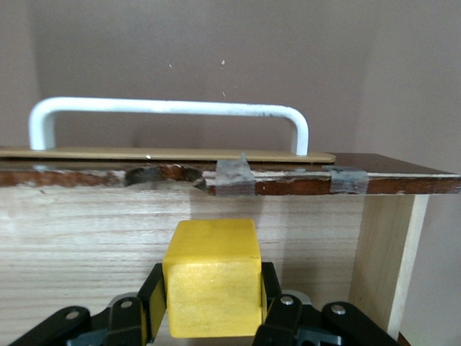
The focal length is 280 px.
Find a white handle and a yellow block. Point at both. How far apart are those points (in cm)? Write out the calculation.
White handle: pixel (42, 117), depth ≈ 15.6 cm
Yellow block: pixel (212, 261), depth ≈ 13.6 cm
Difference in the image plane ≈ 12.3 cm
Depth difference = 15.6 − 13.6 = 2.0 cm
Total distance = √(difference in the image plane² + depth difference²) = √(12.3² + 2.0²) = 12.5 cm
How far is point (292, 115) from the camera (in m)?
0.17
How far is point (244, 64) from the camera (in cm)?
29.7
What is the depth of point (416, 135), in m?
0.34
